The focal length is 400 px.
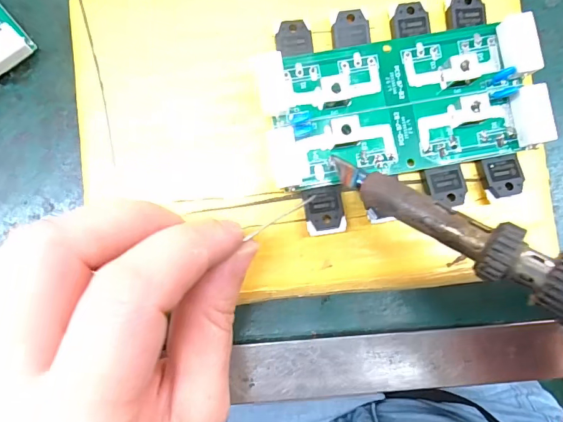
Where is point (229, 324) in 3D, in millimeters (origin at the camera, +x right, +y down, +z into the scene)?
(-17, 36, 128)

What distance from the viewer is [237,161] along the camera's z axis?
0.543 ft

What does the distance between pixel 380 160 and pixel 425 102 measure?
3.0cm

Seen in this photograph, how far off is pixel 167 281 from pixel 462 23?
158 mm

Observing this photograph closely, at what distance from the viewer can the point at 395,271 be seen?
0.551 ft

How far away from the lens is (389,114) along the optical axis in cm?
16.2

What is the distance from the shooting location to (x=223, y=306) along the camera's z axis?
126 mm

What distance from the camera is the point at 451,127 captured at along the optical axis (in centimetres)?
16.2

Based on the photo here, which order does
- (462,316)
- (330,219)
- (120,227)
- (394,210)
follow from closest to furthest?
(120,227) → (394,210) → (330,219) → (462,316)

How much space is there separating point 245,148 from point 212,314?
0.071m

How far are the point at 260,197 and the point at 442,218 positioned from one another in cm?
7.1

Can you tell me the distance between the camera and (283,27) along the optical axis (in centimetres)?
16.7

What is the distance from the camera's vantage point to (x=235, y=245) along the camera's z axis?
0.122 meters

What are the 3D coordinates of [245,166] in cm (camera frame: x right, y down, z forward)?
(-1.5, -1.8, 16.5)

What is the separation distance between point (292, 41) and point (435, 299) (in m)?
0.129

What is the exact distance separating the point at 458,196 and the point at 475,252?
4.5 centimetres

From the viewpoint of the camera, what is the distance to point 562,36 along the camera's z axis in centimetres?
19.0

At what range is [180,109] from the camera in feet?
0.546

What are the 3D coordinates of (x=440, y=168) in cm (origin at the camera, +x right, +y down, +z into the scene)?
(6.5, -1.7, 16.5)

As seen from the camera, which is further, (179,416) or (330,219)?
(330,219)

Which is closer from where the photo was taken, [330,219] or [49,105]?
[330,219]

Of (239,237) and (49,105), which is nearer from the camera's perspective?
(239,237)

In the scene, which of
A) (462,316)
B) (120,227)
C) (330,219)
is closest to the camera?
(120,227)
